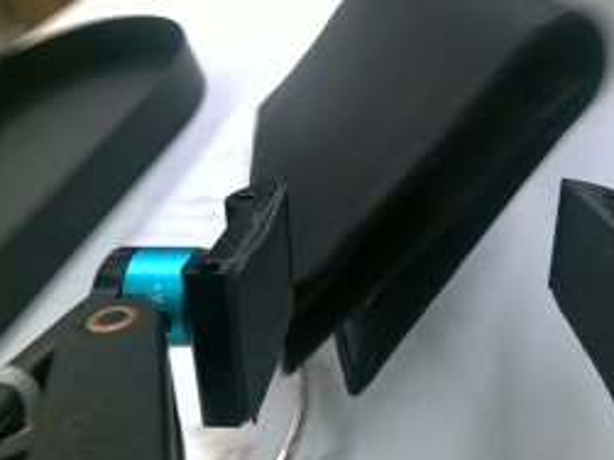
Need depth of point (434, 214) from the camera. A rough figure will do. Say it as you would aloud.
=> twelve centimetres
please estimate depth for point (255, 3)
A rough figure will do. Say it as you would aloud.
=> forty centimetres
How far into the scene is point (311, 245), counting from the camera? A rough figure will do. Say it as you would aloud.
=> fourteen centimetres
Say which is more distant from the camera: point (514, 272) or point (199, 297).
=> point (514, 272)
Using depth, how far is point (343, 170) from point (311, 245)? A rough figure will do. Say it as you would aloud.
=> three centimetres
